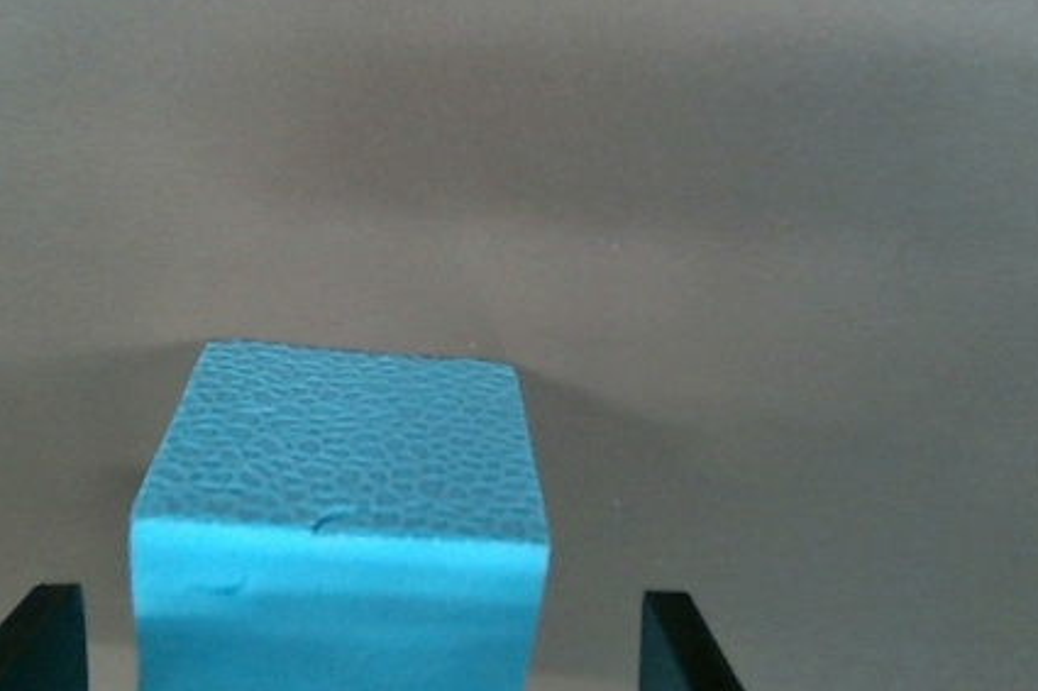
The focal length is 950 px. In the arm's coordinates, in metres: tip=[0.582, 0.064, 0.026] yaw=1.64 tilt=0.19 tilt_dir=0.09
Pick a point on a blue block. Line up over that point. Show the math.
Blue block: pixel (338, 533)
Where the gripper would land: (371, 611)
Offset right in the image ≈ -0.002 m
Offset up in the image ≈ 0.032 m
Image right, in the arm's axes = (cos(yaw), sin(yaw)) = (cos(1.64), sin(1.64)) = (-0.069, 0.998)
Image up, in the arm's axes = (-sin(yaw), cos(yaw)) = (-0.998, -0.069)
Move = offset right × image right + offset up × image up = -0.002 × (-0.069, 0.998) + 0.032 × (-0.998, -0.069) = (-0.032, -0.004) m
Goal = tip + move = (0.582, 0.064) + (-0.032, -0.004) = (0.550, 0.060) m
Distance to move = √((-0.032)² + (-0.004)²) = 0.032 m
Lined up already (within 0.02 m)? 0.032 ≥ 0.02, so no
